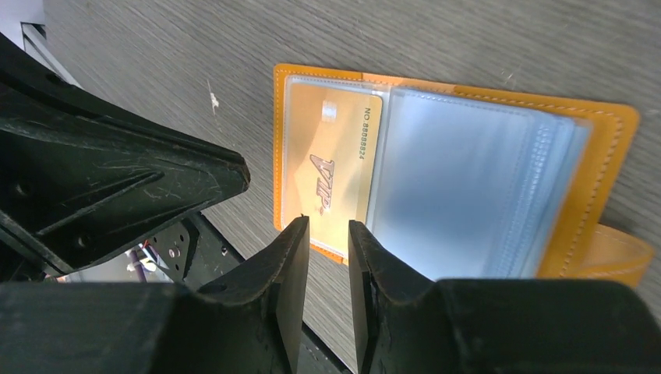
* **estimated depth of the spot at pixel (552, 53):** 114 millimeters
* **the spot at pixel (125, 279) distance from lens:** 442 millimeters
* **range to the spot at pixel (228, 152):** 152 millimeters
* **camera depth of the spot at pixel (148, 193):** 142 millimeters
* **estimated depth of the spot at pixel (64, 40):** 371 millimeters
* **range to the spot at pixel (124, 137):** 127 millimeters
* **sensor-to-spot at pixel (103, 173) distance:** 132 millimeters
